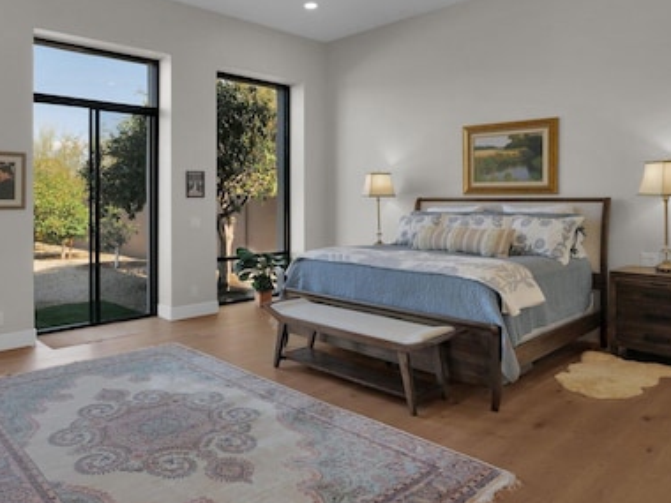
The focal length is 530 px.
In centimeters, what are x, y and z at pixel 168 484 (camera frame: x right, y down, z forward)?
(-73, 100, 234)

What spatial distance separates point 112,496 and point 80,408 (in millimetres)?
1005

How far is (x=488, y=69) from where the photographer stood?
537cm

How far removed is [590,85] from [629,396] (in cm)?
263

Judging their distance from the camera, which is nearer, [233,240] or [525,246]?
[525,246]

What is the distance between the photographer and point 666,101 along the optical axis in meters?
4.48

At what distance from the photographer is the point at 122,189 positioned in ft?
16.9

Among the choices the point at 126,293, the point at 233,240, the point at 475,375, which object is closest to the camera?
the point at 475,375

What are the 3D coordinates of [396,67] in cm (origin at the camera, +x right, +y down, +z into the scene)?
(68, -211, 606)

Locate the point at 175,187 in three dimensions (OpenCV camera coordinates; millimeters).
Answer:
(-1650, -657, 5296)

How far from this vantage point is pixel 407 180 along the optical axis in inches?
239

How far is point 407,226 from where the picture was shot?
5292 millimetres

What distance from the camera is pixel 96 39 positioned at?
4529mm

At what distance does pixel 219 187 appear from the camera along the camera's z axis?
6.12 metres

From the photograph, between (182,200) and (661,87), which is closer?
(661,87)

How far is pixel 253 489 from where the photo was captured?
234cm

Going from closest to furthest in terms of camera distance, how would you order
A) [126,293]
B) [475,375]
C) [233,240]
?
[475,375]
[126,293]
[233,240]

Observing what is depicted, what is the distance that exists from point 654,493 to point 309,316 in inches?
79.3

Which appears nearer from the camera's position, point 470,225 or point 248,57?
point 470,225

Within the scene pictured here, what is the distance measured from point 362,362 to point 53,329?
2.88 metres

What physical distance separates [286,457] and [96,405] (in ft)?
4.19

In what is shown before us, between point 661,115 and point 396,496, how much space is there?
3804 millimetres

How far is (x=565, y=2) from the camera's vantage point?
484 cm
